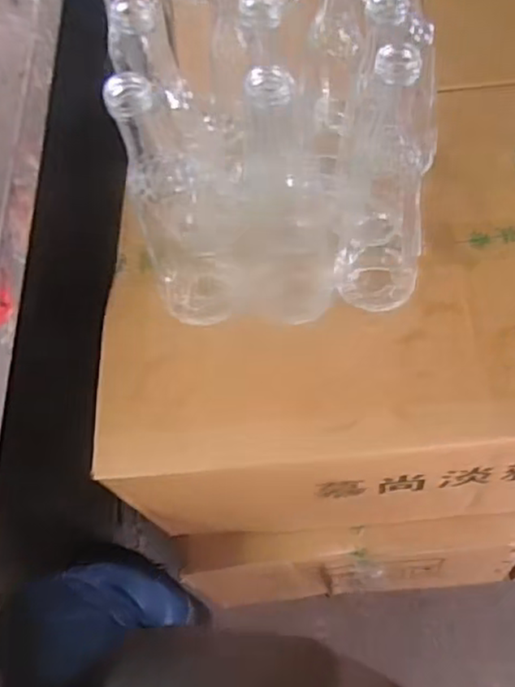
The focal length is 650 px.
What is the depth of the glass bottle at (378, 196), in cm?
46.0
